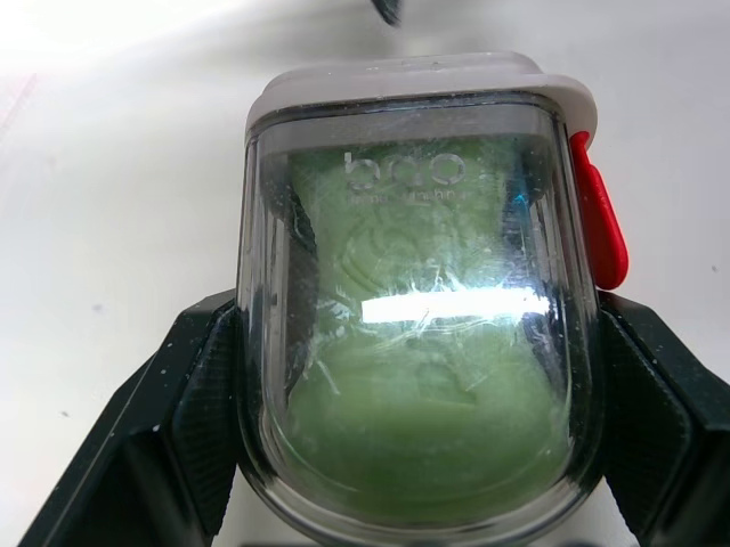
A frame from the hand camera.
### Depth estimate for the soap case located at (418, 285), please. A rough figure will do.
7 cm

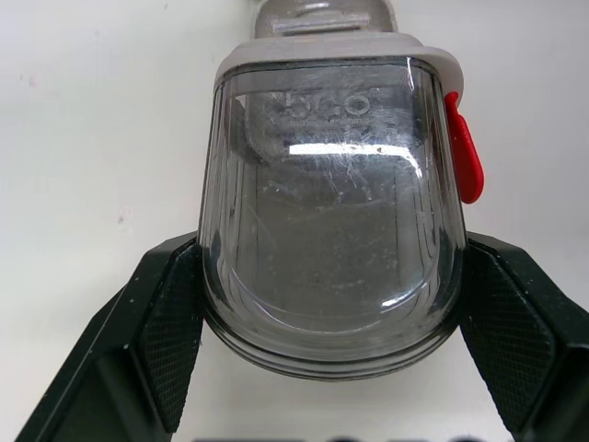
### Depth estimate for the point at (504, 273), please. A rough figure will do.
7 cm

